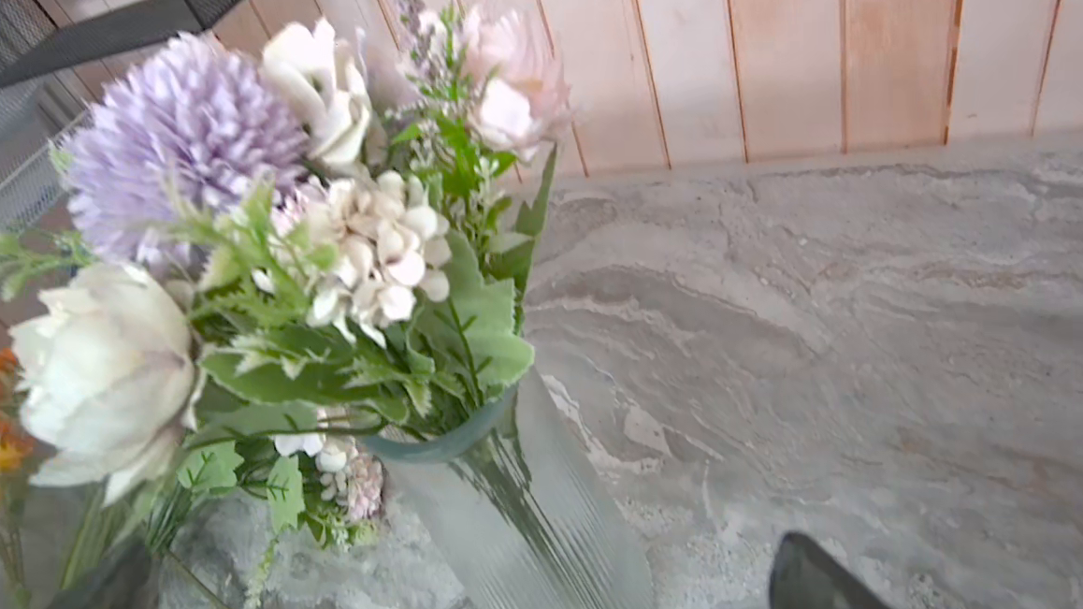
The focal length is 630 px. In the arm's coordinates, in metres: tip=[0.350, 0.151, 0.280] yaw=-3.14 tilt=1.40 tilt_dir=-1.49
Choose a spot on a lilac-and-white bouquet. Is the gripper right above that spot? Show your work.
Lilac-and-white bouquet: pixel (267, 224)
Going straight down, the gripper lands: below the picture
Offset right in the picture ≈ -0.031 m
Offset up in the picture ≈ 0.061 m
Picture right, in the arm's axes = (cos(yaw), sin(yaw)) = (cos(-3.14), sin(-3.14)) = (-1.000, -0.002)
Picture up, in the arm's axes = (-sin(yaw), cos(yaw)) = (0.002, -1.000)
Move = offset right * picture right + offset up * picture up = -0.031 * (-1.000, -0.002) + 0.061 * (0.002, -1.000) = (0.031, -0.061) m
New position = tip + move = (0.350, 0.151) + (0.031, -0.061) = (0.381, 0.090) m
Length of the move = sqrt(0.031^2 + (-0.061)^2) = 0.068 m
Lined up (within 0.02 m)? 0.068 >= 0.02, so no
